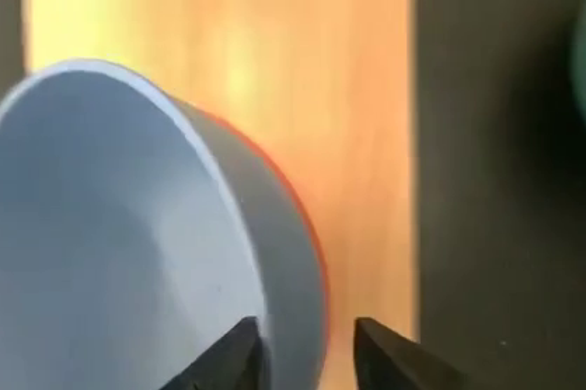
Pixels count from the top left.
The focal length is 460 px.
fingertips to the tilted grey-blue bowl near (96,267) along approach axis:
0.092 m
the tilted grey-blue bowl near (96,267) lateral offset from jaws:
left 0.087 m
